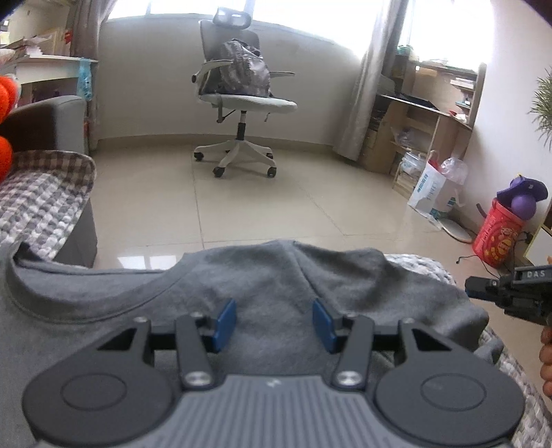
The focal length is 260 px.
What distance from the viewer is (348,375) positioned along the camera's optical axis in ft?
0.207

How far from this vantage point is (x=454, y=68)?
136.5 centimetres

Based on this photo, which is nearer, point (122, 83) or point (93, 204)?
point (93, 204)

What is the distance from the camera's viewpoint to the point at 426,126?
171.8cm

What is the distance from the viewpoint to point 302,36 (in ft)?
5.444

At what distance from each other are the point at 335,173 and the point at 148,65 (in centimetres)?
168.7

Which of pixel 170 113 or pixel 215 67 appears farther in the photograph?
pixel 170 113

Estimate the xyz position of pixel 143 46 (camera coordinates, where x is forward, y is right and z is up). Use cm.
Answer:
(132.5, -98.4, 148.5)

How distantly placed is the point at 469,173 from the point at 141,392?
2132mm

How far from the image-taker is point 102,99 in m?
1.428

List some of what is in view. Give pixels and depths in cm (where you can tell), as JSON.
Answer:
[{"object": "grey T-shirt", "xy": [276, 272]}, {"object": "white office chair", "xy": [241, 103], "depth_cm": 123.6}, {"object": "red bucket", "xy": [497, 237]}, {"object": "checked throw", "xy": [45, 192]}]

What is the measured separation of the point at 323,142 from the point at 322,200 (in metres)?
1.189

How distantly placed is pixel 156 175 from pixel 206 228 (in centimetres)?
62.0

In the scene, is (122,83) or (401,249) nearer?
(401,249)

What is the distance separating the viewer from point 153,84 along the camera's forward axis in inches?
60.45

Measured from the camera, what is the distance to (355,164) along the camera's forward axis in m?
2.264

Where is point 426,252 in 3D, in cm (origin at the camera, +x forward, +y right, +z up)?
(116.6, 78.7, -4.6)

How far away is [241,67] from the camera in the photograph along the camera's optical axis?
1198 millimetres
